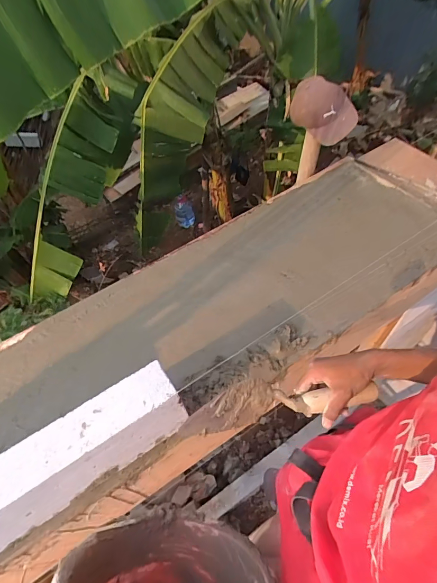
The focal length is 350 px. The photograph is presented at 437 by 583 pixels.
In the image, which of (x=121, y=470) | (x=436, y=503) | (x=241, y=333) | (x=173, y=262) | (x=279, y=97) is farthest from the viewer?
(x=279, y=97)

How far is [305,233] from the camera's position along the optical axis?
1.36 m

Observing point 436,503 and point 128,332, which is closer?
point 436,503

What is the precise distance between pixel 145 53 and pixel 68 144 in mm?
594

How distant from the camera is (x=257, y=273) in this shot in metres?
1.20

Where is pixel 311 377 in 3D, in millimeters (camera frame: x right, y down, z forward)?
(148, 136, 557)

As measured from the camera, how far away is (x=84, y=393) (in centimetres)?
101.8

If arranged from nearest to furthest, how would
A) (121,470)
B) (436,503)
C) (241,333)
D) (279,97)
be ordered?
1. (436,503)
2. (121,470)
3. (241,333)
4. (279,97)

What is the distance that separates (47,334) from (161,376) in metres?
0.57

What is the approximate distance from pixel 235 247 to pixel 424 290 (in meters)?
0.76

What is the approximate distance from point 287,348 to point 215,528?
524 mm

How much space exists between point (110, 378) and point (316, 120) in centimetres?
116.5

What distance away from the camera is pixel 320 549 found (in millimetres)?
354

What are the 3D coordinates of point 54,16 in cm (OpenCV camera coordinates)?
(-45.1, -75.9, 97.0)

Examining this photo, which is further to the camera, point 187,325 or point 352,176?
point 352,176

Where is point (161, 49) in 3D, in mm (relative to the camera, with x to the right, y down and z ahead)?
(-292, -1238, 1806)

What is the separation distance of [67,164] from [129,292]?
1.05m

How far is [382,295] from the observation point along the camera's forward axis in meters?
1.12

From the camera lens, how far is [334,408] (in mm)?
528

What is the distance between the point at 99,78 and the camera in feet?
5.59

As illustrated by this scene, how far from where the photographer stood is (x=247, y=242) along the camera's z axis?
1271 millimetres

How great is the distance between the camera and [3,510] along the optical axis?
25.37 inches

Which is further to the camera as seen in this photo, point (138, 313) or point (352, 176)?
point (352, 176)
